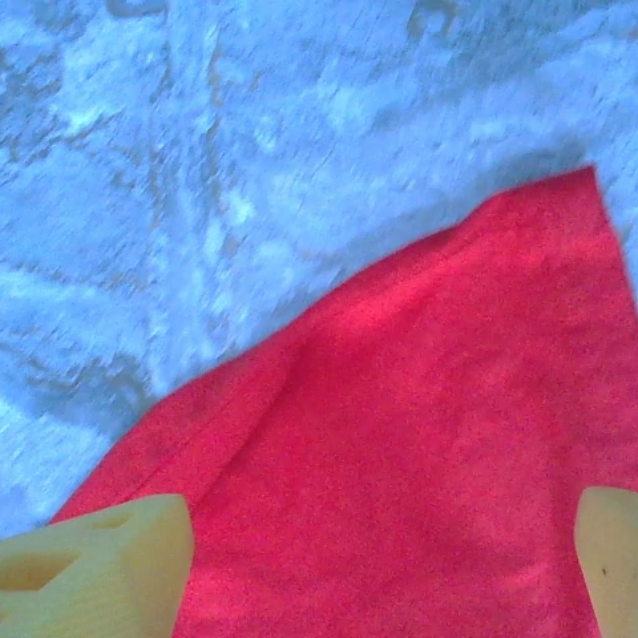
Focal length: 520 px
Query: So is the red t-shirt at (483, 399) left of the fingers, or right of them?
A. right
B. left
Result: A. right
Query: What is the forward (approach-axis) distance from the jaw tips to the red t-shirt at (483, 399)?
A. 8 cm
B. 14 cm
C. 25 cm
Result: A. 8 cm
